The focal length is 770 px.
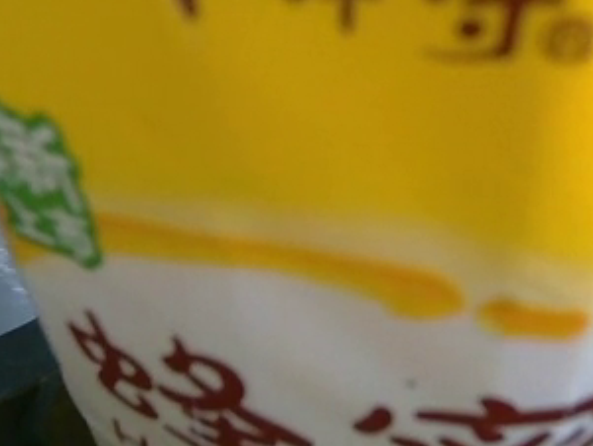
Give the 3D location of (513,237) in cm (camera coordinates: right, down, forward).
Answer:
(1.4, 0.1, 4.9)

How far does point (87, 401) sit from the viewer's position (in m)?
0.08

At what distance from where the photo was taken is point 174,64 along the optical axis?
49mm

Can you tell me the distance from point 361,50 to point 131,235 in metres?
0.02

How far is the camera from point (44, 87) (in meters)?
0.05

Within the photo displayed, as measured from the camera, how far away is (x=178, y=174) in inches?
2.09

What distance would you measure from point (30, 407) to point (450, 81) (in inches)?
2.15

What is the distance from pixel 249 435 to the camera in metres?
0.07

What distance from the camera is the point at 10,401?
0.08m

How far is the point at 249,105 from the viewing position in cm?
4.9

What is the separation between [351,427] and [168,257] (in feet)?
0.06

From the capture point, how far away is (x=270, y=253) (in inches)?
2.13

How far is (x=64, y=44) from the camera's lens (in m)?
0.05

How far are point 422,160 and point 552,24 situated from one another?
0.038 ft

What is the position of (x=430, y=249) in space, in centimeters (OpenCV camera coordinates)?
(0.9, 0.2, 5.1)

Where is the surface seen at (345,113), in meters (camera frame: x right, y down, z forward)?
(0.003, -0.007, 0.047)
